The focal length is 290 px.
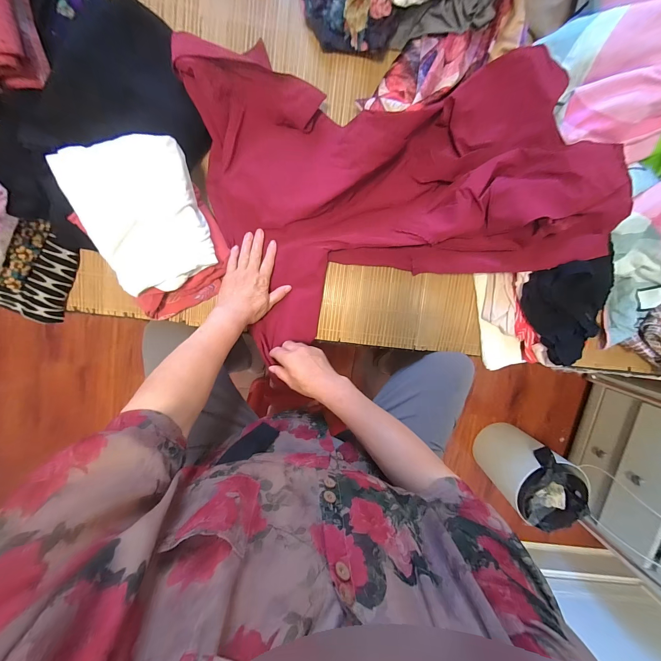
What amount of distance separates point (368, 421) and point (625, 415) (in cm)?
93.7

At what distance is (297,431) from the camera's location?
1.482 ft

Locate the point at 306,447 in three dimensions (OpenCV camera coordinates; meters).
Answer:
(-0.036, 0.171, 0.420)

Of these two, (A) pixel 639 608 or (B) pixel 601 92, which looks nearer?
(B) pixel 601 92

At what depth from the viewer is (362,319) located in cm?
55.5

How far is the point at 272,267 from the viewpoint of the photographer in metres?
0.522

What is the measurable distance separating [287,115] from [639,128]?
1.707ft

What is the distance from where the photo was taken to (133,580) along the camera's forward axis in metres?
0.160

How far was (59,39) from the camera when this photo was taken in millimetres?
406

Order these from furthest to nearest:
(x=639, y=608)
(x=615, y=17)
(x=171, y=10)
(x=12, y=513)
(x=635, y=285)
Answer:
(x=639, y=608), (x=635, y=285), (x=171, y=10), (x=615, y=17), (x=12, y=513)

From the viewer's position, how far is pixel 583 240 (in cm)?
42.9

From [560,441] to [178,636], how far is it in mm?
1321

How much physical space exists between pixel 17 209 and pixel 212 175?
0.947 ft

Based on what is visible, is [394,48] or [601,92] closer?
[601,92]

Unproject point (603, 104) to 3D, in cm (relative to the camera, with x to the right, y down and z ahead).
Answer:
(38.5, -31.9, 40.4)

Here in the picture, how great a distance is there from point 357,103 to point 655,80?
0.394 m

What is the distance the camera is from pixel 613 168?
0.415 m

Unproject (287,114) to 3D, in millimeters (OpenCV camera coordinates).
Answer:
(-70, -350, 464)

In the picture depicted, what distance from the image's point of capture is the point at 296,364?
0.466m

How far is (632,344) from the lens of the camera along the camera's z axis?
55.3 centimetres

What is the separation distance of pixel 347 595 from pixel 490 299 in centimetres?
50.0

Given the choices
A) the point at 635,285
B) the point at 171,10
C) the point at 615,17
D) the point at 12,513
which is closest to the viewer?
the point at 12,513

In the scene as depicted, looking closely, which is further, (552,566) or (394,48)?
(552,566)
